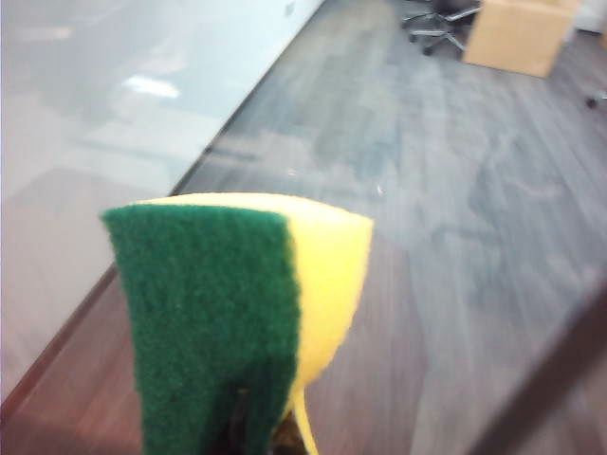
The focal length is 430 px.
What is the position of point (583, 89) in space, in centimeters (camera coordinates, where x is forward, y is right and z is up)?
(401.1, 254.9, 126.8)

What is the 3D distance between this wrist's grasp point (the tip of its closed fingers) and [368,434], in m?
1.28

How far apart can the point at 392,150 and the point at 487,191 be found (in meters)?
0.61

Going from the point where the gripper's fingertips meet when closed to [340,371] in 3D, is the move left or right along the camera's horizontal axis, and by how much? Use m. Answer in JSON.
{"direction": "right", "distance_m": 0.112}

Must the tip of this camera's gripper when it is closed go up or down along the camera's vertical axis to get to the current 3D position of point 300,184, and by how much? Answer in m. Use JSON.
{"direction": "up", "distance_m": 0.255}

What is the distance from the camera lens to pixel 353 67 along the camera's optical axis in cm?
372.0

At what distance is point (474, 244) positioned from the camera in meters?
2.02

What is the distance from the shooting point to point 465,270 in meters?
1.86

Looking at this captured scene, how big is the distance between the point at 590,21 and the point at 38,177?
604.5 centimetres

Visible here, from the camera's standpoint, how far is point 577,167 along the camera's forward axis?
2.77 meters

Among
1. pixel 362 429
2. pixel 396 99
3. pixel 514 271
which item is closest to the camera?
pixel 362 429

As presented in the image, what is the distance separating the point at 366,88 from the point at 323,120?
0.76 metres

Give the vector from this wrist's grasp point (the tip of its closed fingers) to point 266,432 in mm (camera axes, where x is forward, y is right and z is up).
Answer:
(-14, 1, -2)

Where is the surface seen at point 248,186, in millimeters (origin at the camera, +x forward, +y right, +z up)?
(2170, -302, 201)

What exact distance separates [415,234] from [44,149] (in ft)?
5.00

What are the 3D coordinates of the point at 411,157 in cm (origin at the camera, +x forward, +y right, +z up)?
(261.2, 61.9, 41.4)

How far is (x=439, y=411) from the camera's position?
1.32m

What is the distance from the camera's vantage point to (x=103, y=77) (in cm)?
117.5

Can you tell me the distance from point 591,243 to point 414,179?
0.91 metres

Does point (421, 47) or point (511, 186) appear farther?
point (421, 47)

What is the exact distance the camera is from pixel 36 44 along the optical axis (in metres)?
0.89

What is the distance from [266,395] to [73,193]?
1275 mm

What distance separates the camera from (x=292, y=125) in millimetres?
2751

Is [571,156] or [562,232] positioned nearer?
[562,232]

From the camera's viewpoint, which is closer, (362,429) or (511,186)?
(362,429)

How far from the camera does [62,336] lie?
129.7cm

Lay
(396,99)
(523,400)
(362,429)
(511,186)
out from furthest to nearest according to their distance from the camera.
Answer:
1. (396,99)
2. (511,186)
3. (362,429)
4. (523,400)
